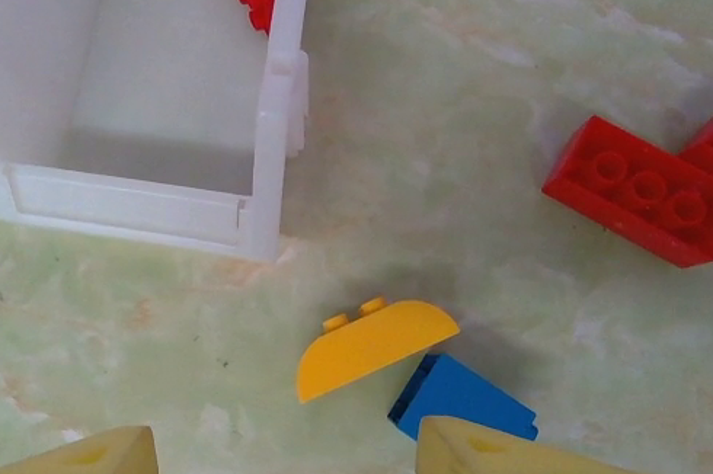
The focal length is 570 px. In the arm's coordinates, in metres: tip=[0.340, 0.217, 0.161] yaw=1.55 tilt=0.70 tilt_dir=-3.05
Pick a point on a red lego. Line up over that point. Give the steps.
Red lego: pixel (635, 188)
Going straight down, the gripper lands at: (318, 405)
Offset right in the image ≈ 0.130 m
Offset up in the image ≈ 0.081 m
Image right, in the arm's axes = (cos(yaw), sin(yaw)) = (cos(1.55), sin(1.55)) = (0.021, 1.000)
Image up, in the arm's axes = (-sin(yaw), cos(yaw)) = (-1.000, 0.021)
Move = offset right · image right + offset up · image up = 0.130 · (0.021, 1.000) + 0.081 · (-1.000, 0.021) = (-0.078, 0.132) m
Goal = tip + move = (0.340, 0.217) + (-0.078, 0.132) = (0.262, 0.349) m
Distance to move = √((-0.078)² + 0.132²) = 0.153 m
Lined up already (within 0.02 m)? 0.153 ≥ 0.02, so no
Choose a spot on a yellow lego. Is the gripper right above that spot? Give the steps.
Yellow lego: pixel (389, 333)
Going straight down, the gripper lands at: (318, 405)
Offset right in the image ≈ 0.028 m
Offset up in the image ≈ 0.026 m
Image right, in the arm's axes = (cos(yaw), sin(yaw)) = (cos(1.55), sin(1.55)) = (0.021, 1.000)
Image up, in the arm's axes = (-sin(yaw), cos(yaw)) = (-1.000, 0.021)
Move = offset right · image right + offset up · image up = 0.028 · (0.021, 1.000) + 0.026 · (-1.000, 0.021) = (-0.025, 0.029) m
Goal = tip + move = (0.340, 0.217) + (-0.025, 0.029) = (0.315, 0.246) m
Distance to move = √((-0.025)² + 0.029²) = 0.038 m
Lined up (within 0.02 m)? 0.038 ≥ 0.02, so no
